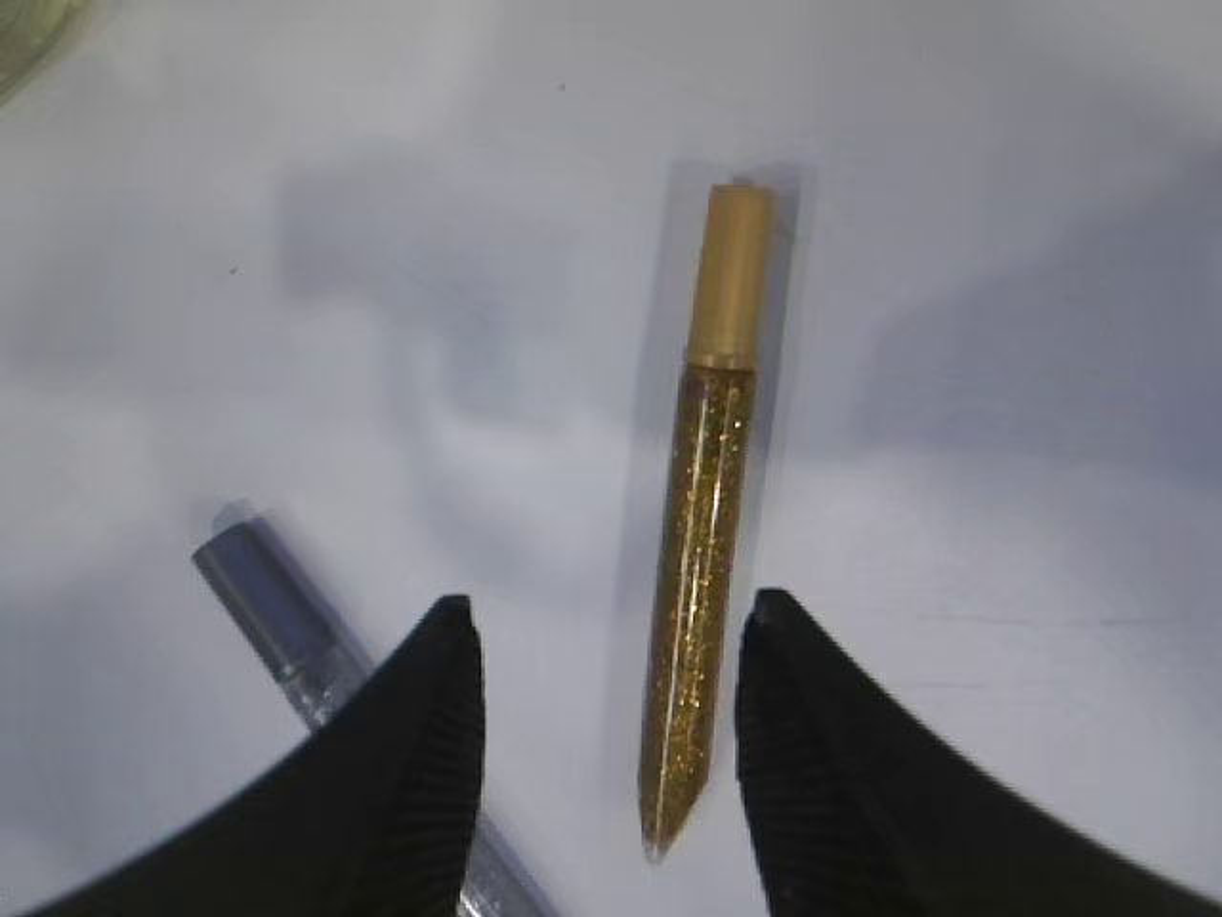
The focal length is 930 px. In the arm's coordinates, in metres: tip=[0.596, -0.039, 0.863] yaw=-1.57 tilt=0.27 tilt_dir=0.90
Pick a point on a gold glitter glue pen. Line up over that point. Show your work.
Gold glitter glue pen: pixel (701, 524)
Where the gripper would land: (665, 483)
Offset right in the image ≈ 0.007 m
Offset up in the image ≈ -0.007 m
Image right, in the arm's axes = (cos(yaw), sin(yaw)) = (cos(-1.57), sin(-1.57)) = (0.001, -1.000)
Image up, in the arm's axes = (-sin(yaw), cos(yaw)) = (1.000, 0.001)
Move = offset right · image right + offset up · image up = 0.007 · (0.001, -1.000) + (-0.007) · (1.000, 0.001) = (-0.007, -0.007) m
New position = tip + move = (0.596, -0.039) + (-0.007, -0.007) = (0.589, -0.046) m
Distance to move = √((-0.007)² + (-0.007)²) = 0.010 m
Lined up before moving (within 0.02 m)? 0.010 < 0.02, so yes
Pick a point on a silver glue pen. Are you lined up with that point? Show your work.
Silver glue pen: pixel (287, 621)
Where the gripper would land: (665, 483)
Offset right in the image ≈ -0.078 m
Offset up in the image ≈ -0.034 m
Image right, in the arm's axes = (cos(yaw), sin(yaw)) = (cos(-1.57), sin(-1.57)) = (0.001, -1.000)
Image up, in the arm's axes = (-sin(yaw), cos(yaw)) = (1.000, 0.001)
Move = offset right · image right + offset up · image up = -0.078 · (0.001, -1.000) + (-0.034) · (1.000, 0.001) = (-0.034, 0.078) m
New position = tip + move = (0.596, -0.039) + (-0.034, 0.078) = (0.562, 0.039) m
Distance to move = √((-0.034)² + 0.078²) = 0.085 m
Lined up (within 0.02 m)? 0.085 ≥ 0.02, so no
